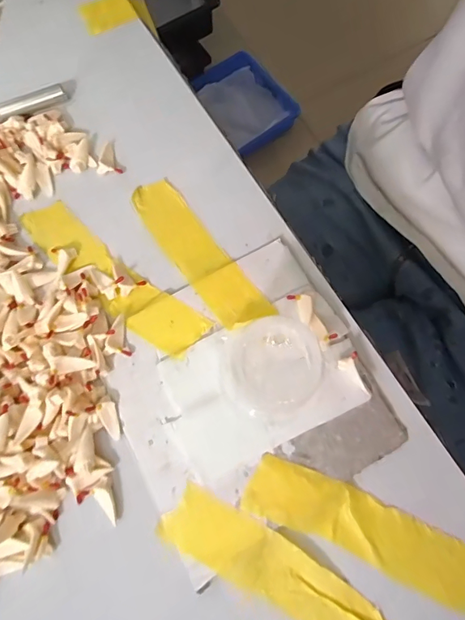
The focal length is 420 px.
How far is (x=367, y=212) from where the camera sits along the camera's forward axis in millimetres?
322

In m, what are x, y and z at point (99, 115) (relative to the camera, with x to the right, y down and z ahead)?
(-0.062, -0.092, 0.197)

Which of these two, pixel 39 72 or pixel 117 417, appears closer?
pixel 117 417

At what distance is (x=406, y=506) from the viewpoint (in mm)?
154

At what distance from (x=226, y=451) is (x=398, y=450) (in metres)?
0.063

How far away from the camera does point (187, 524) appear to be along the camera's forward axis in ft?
0.498

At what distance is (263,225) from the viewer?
0.179 metres

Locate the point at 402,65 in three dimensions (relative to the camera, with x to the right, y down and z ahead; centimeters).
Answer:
(46.5, -66.4, 108.7)

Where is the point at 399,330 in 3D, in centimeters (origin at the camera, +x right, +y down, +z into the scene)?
(12.0, 1.4, 29.9)

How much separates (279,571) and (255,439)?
1.72 inches

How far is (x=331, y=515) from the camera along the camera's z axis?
0.152 meters

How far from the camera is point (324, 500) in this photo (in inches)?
6.00

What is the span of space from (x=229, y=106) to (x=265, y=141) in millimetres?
139

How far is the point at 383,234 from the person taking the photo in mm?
310

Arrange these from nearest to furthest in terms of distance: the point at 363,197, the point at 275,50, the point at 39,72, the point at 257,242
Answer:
1. the point at 257,242
2. the point at 39,72
3. the point at 363,197
4. the point at 275,50

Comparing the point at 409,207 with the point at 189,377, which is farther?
the point at 409,207

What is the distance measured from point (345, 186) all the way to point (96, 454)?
271 millimetres

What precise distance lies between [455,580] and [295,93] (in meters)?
1.729

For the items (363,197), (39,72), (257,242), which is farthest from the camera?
(363,197)

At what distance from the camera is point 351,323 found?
170 millimetres

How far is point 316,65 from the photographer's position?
1557 mm

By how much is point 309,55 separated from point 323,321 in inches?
67.12

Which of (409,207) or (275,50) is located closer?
(409,207)
